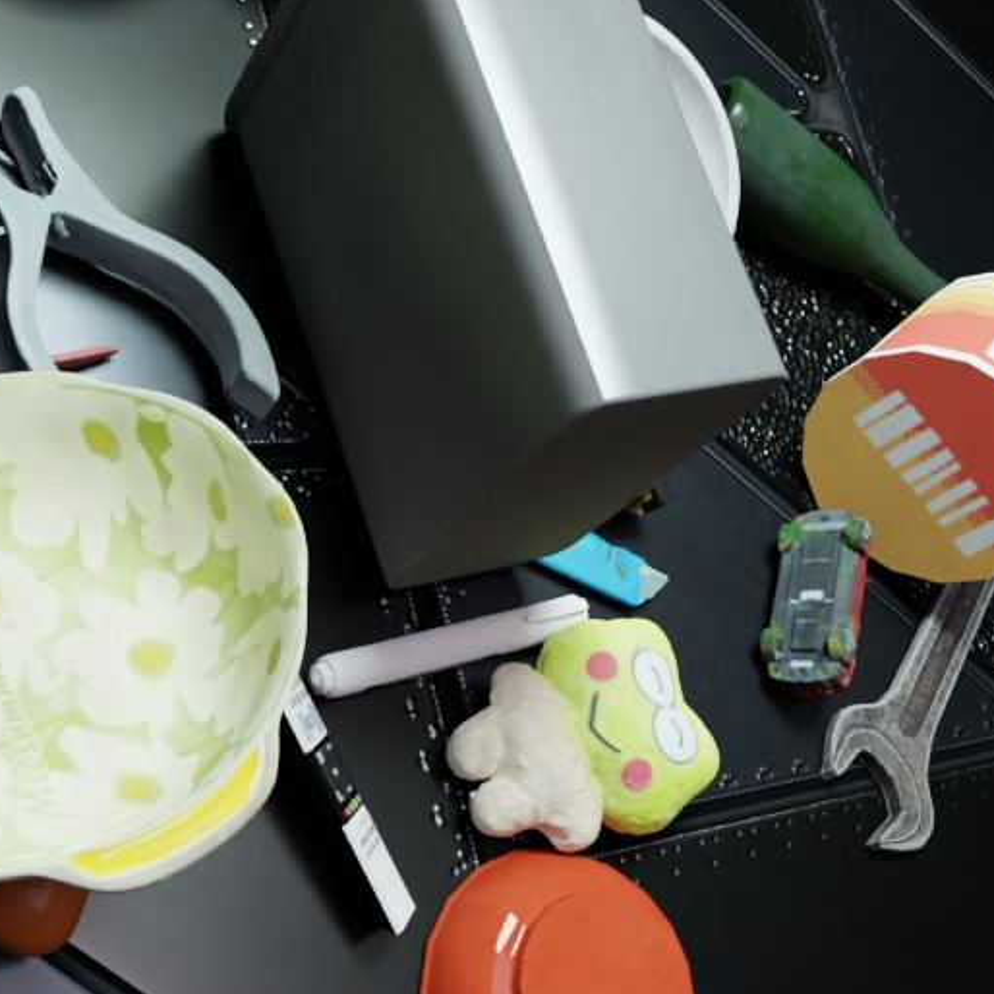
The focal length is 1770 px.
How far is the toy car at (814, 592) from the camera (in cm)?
82.4
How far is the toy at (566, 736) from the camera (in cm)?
72.2
